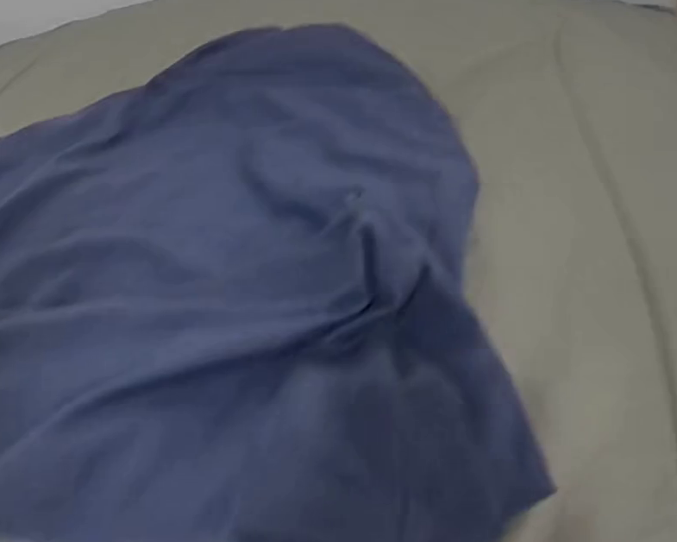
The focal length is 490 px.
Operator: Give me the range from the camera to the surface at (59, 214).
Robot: about 29.0 cm
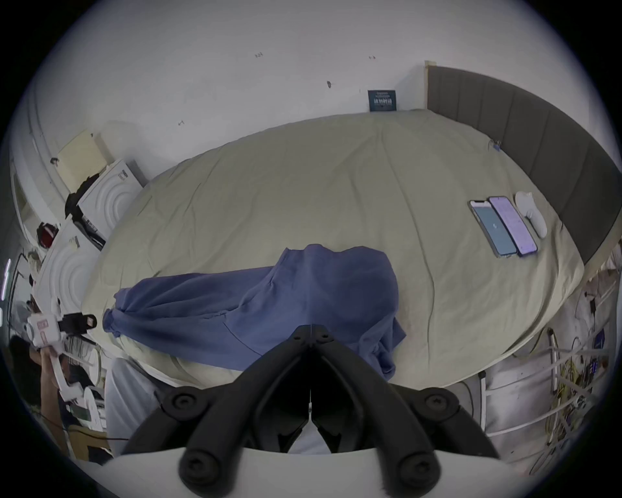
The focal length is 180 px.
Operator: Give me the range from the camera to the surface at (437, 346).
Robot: about 18.1 cm
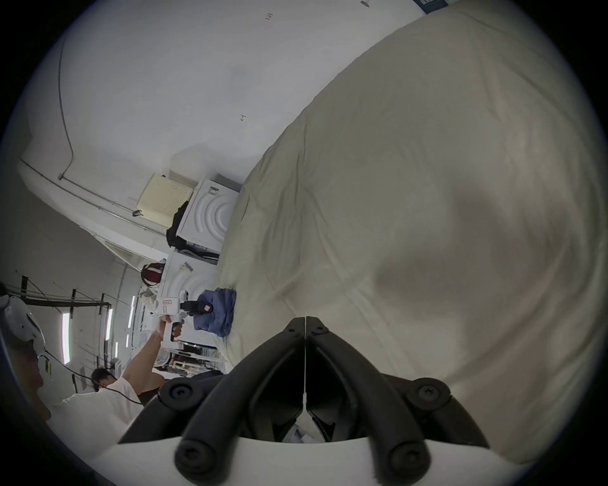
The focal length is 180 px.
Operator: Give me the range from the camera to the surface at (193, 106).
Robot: about 79.9 cm
